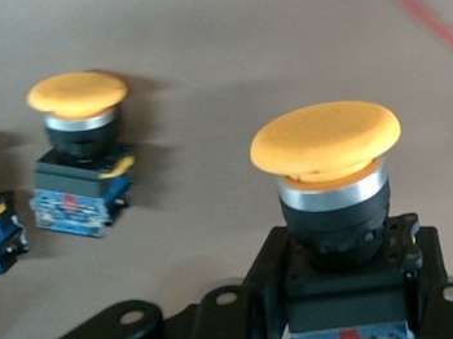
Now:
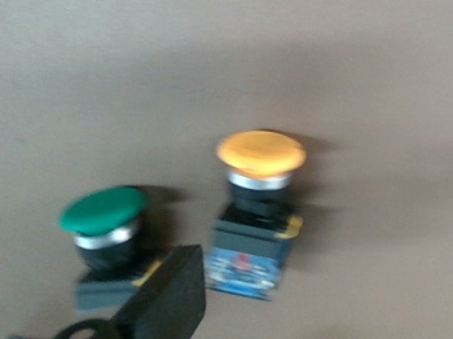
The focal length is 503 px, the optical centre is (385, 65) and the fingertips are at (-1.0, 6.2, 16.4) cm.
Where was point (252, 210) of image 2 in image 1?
[67, 151]
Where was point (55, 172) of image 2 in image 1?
out of view
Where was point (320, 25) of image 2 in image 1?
out of view
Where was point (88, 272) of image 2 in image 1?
out of view
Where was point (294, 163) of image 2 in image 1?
[110, 103]
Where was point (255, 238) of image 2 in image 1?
[78, 179]
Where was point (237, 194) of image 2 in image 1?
[54, 137]
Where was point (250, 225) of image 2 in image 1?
[72, 167]
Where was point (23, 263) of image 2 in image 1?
out of view
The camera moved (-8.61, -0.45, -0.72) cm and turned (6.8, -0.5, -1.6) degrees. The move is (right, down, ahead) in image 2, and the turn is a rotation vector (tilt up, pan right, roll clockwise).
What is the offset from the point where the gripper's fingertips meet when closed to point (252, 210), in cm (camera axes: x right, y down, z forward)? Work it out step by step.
Same point in image 1: (67, 151)
Lens distortion: small
Corrected for the turn = (67, 151) rotated by (-6.8, 0.5, 1.6) degrees = (62, 204)
Disparity in x = 62 - 252 = -190 px
Pixels from centre = 62 - 385 = -323 px
Depth = (focal length * move right - pixels from centre * move ahead) / disparity = (503 * (-8.61) - (-323) * (-0.72)) / (-190) = (-4330.83 - 232.56) / (-190) = -4563.39 / (-190) = 24.0 cm
Right of the camera = (x - centre x) * depth / focal length = (252 - 385) * 24.0 / 503 = -6.3 cm
Down from the camera = (y - centre y) * depth / focal length = (210 - 65) * 24.0 / 503 = 6.9 cm
From the fingertips = (right, down, depth) - fingertips = (-6.3, 6.9, 24.0) - (-1.0, 6.2, 16.4) = (-5.3, 0.7, 7.6) cm
Is that point where the fingertips would close? no
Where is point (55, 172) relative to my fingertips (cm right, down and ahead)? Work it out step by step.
Same point in image 1: out of view, so can't triangulate
Depth by eye ≈ 27.2 cm
Right of the camera ≈ -18.1 cm
Down from the camera ≈ 5.9 cm
From the fingertips = (right, down, depth) - fingertips = (-18.1, 5.9, 27.2) - (-1.0, 6.2, 16.4) = (-17.1, -0.3, 10.8) cm
Is that point where the fingertips would close? no
